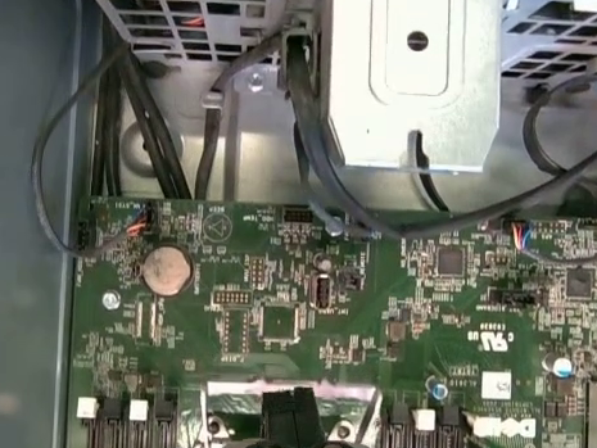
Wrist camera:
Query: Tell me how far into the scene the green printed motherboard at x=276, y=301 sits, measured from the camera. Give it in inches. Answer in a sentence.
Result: The depth is 8.7 in.
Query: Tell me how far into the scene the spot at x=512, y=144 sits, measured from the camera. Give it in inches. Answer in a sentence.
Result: The depth is 9.7 in.
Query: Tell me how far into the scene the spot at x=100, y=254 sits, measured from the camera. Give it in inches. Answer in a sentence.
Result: The depth is 8.4 in.
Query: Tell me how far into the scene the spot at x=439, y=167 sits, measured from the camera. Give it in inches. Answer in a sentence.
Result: The depth is 5.7 in.
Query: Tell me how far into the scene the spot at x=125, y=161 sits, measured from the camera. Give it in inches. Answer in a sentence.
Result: The depth is 9.0 in.
